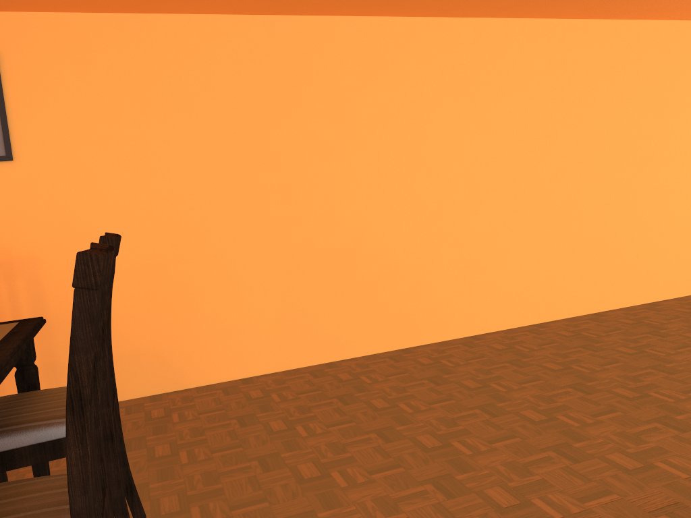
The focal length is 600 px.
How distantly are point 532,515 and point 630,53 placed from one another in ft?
9.94

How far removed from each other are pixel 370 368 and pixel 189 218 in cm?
111

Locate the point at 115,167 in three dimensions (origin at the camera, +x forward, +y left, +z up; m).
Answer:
(2.65, 1.02, 0.40)

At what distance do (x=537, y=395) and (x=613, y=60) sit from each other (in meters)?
2.23

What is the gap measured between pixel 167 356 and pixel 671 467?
2.07 metres

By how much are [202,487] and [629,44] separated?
3364 millimetres

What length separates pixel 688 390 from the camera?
2.25 metres

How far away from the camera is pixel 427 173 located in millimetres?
3163

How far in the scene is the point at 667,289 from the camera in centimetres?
378

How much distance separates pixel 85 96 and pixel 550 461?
2318 mm

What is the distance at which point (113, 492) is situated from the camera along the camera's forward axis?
1.35 meters

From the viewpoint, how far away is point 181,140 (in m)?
2.73

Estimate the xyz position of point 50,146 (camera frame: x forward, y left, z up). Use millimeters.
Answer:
(2559, 1260, 483)

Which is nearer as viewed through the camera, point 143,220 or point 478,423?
point 478,423

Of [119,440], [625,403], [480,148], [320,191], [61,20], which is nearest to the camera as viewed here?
[119,440]

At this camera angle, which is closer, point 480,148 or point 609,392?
point 609,392

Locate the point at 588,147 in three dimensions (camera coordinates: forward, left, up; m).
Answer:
(3.50, -1.42, 0.65)

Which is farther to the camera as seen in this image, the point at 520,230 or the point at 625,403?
the point at 520,230

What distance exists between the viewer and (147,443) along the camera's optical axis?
86.7 inches

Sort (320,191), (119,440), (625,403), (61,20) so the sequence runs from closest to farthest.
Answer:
(119,440) → (625,403) → (61,20) → (320,191)

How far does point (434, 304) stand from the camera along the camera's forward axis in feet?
10.6

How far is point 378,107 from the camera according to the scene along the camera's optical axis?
3045 millimetres

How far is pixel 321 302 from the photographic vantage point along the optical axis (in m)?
3.02
